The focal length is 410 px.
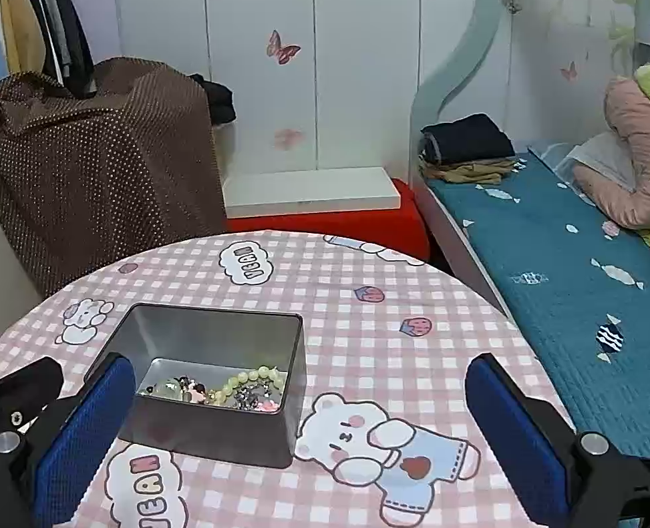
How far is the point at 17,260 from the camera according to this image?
0.904 m

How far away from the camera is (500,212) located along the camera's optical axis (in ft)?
3.865

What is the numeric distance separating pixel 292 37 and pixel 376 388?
4.495 feet

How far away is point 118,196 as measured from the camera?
0.798 m

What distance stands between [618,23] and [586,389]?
168.3cm

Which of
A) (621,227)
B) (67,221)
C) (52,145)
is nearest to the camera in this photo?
(52,145)

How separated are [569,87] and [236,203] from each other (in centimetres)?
147.5

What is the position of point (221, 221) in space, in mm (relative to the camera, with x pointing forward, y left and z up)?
(1269, 325, 132)

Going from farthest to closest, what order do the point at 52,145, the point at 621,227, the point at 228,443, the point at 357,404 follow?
1. the point at 621,227
2. the point at 52,145
3. the point at 357,404
4. the point at 228,443

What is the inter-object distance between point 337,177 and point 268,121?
0.338 meters

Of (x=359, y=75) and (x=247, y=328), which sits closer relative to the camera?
(x=247, y=328)

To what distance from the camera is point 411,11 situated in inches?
50.88

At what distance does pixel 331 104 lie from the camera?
1.479m

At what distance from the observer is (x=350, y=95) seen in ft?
4.793

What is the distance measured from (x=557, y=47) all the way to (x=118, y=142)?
5.443 feet

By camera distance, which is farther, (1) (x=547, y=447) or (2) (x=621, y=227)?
(2) (x=621, y=227)

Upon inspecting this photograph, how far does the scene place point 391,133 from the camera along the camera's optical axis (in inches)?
61.07

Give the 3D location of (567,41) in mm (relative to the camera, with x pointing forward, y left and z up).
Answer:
(1330, -1043, 909)

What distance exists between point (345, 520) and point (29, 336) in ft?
1.232

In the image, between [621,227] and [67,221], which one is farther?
[621,227]

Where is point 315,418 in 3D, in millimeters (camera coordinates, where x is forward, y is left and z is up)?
(303, 6, -119)

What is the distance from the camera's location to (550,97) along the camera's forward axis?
57.62 inches

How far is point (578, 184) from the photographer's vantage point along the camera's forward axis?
131.1 centimetres
